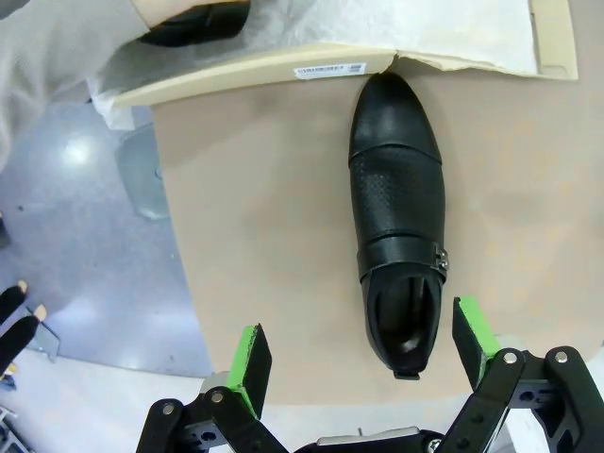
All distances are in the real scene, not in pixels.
how far apart the point at (567, 209) and the point at (417, 236)
No need to be exact.
9in
Depth to the point at (417, 236), please. No need to be exact.
10in
what is distance of the point at (567, 209) to the camera
No need to be exact.
12in
